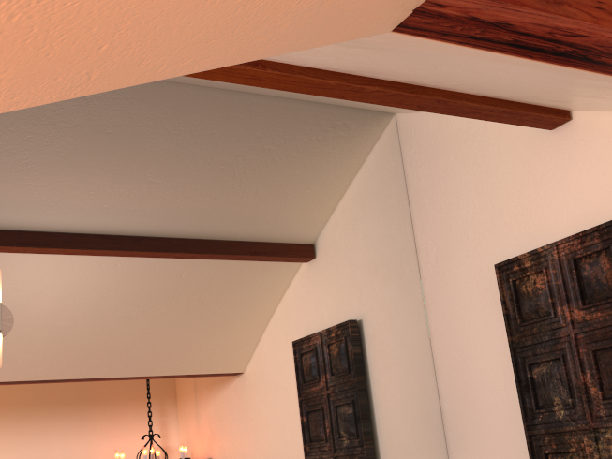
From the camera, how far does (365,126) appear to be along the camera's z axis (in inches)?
152

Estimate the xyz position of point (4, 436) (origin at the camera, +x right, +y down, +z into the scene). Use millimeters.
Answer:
(-978, 674, 2704)

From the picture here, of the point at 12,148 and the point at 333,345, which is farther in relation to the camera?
the point at 333,345

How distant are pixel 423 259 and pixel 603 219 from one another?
104cm

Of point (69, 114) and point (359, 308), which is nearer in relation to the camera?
point (69, 114)

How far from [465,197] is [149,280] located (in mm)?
1333

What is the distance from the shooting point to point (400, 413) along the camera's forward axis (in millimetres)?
3413

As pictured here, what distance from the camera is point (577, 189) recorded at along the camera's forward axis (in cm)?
289

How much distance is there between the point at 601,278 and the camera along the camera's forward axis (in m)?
2.68

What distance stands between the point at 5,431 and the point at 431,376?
1.73m

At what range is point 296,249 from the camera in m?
3.44

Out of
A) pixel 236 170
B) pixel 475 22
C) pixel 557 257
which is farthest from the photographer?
pixel 236 170

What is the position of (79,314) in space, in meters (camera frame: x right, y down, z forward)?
(-0.80, 0.30, 2.94)

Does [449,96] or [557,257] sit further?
[557,257]

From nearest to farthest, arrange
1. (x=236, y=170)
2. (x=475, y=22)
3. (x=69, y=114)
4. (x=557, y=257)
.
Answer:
(x=475, y=22) → (x=557, y=257) → (x=69, y=114) → (x=236, y=170)

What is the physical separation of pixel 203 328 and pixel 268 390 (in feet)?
1.13

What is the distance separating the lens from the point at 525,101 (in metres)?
2.80

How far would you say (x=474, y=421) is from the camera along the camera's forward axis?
10.9 ft

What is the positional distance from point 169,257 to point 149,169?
0.36m

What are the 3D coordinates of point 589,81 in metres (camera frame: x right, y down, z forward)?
(0.59, -0.31, 1.72)

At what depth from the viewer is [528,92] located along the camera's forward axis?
8.07 feet

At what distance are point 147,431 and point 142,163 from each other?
1.03 meters

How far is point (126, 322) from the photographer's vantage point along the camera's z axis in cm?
301
